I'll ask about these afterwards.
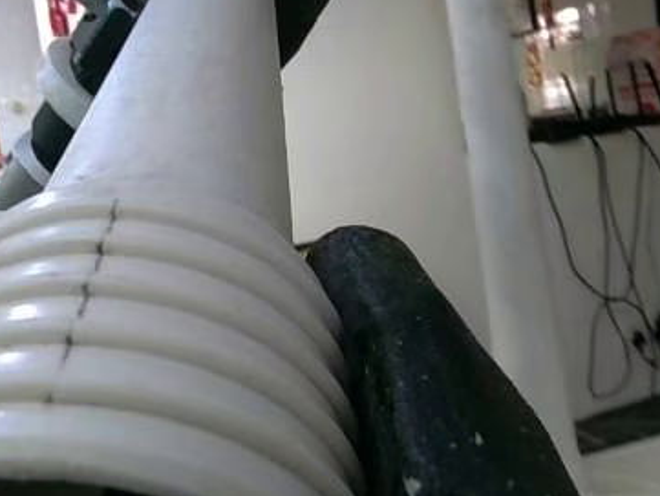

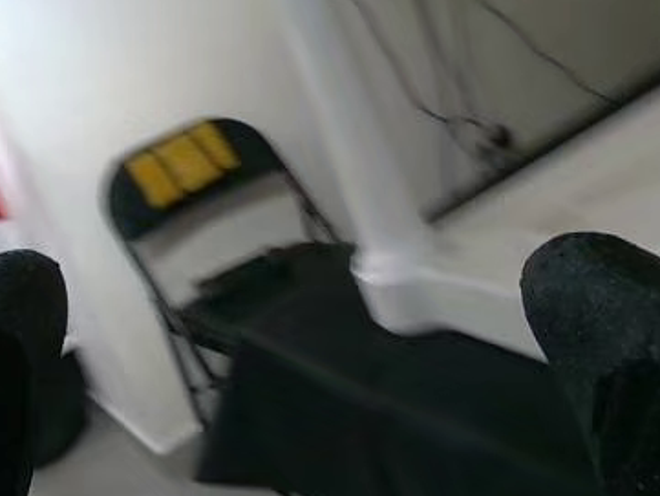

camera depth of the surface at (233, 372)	506 millimeters
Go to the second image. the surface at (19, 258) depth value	90 millimeters
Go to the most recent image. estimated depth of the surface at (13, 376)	75 millimeters
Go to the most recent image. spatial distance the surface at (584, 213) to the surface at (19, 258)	362 millimeters
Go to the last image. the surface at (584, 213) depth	407 millimeters
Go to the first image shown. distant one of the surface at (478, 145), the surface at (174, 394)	The surface at (478, 145)
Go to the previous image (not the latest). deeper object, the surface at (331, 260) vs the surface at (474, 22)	The surface at (474, 22)
